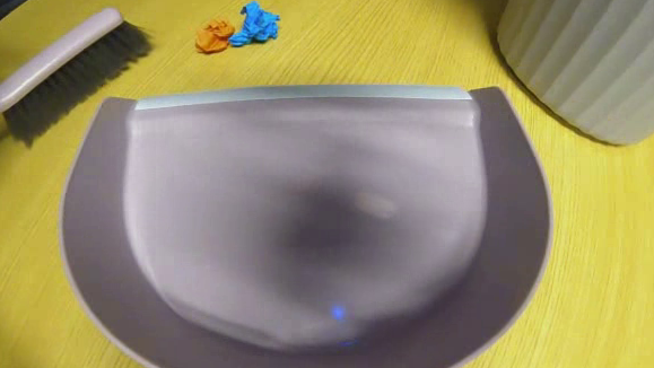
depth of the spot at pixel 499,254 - 14.6 cm
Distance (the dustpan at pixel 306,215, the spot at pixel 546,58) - 22.5 cm
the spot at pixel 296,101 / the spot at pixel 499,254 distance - 12.8 cm
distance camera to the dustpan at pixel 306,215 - 17.3 cm
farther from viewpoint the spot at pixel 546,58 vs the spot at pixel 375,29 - The spot at pixel 375,29
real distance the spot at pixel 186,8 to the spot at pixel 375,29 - 19.5 cm
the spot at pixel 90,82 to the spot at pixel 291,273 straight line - 24.6 cm
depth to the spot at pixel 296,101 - 17.8 cm
